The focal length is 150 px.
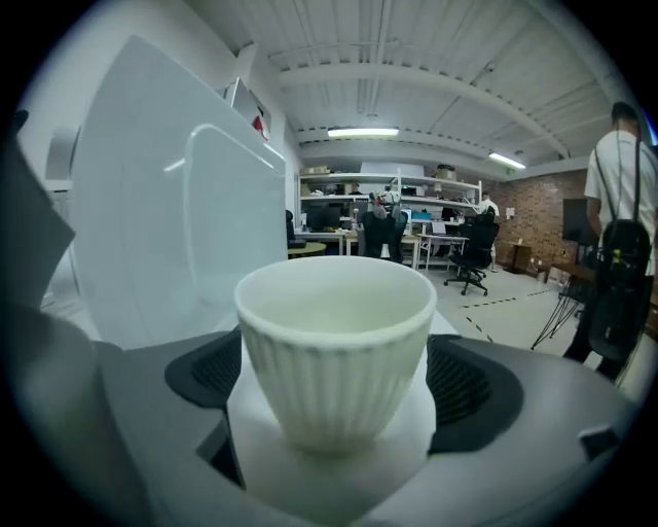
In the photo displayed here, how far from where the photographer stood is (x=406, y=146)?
2.793 meters

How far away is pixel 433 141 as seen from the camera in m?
2.434

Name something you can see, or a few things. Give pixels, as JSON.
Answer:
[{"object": "cup", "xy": [335, 340]}]

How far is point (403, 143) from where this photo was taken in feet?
9.128

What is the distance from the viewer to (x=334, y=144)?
3002 mm

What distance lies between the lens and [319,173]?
2715 millimetres

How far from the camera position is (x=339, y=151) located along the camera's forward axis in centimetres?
305.0
